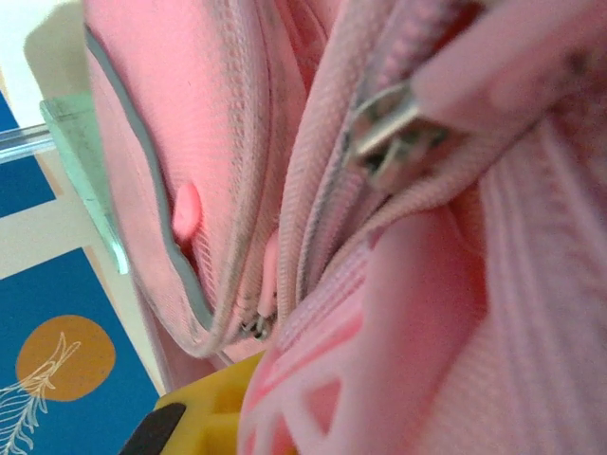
The 3D distance between the spot at (50, 320) and the spot at (127, 312) comes to 5.3 inches.
The vector from the spot at (56, 126) to the spot at (75, 237) has a length of 11.9 inches.
Of the two, the spot at (56, 126) and the spot at (94, 356), the farther is the spot at (94, 356).
In this image, the depth of the spot at (50, 320) is roughly 27.9 inches.
The spot at (53, 374) appears at a camera distance of 27.5 inches.
From the viewpoint of this photo, the spot at (127, 312) is 30.3 inches away.
Measured from the camera, the spot at (82, 363) is 28.4 inches away.
